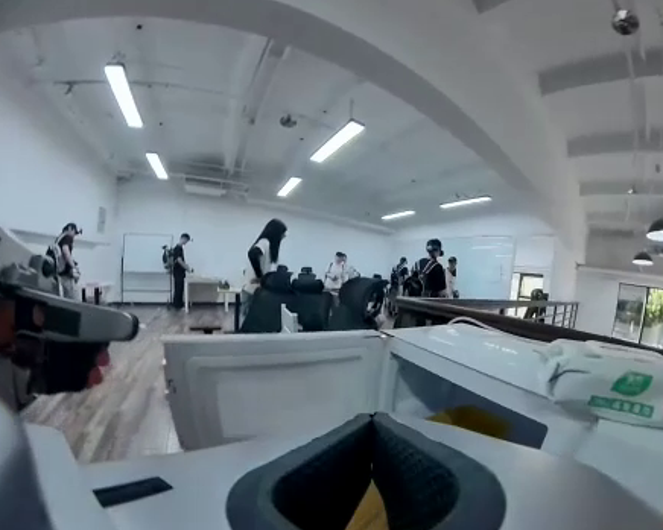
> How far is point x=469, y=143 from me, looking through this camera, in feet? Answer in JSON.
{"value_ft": 5}
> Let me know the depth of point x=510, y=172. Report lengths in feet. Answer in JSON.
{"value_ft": 5}
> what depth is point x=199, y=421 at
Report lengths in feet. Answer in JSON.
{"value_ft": 1}
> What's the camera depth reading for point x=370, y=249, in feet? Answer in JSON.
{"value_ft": 21}
